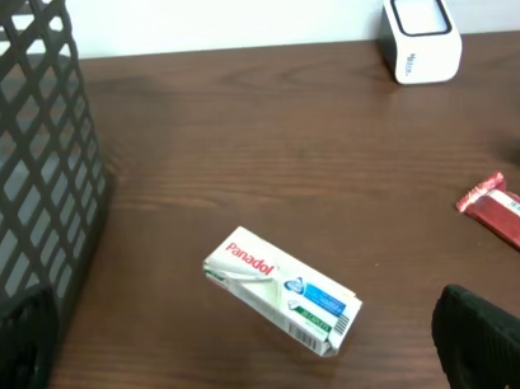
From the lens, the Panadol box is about 12.9 in away.
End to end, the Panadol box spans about 5.1 in.
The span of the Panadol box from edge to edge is 2.1 in.
